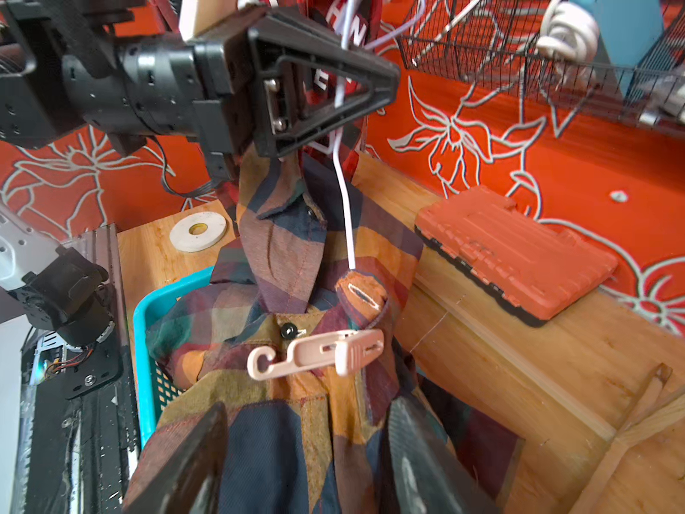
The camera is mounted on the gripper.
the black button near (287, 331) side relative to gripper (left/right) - left
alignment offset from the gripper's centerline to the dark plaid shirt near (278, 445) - left 2 cm, down 6 cm
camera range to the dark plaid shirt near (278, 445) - 15 cm
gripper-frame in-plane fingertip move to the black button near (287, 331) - left 2 cm, down 6 cm
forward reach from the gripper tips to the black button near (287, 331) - 11 cm
